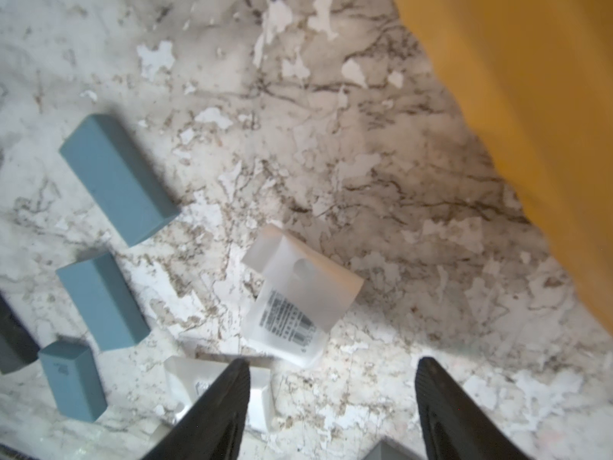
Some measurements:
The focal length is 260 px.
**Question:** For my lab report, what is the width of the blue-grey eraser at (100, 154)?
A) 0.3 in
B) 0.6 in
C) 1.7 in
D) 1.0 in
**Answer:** D

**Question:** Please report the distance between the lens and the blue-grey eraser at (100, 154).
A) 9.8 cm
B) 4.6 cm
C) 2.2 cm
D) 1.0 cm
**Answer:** A

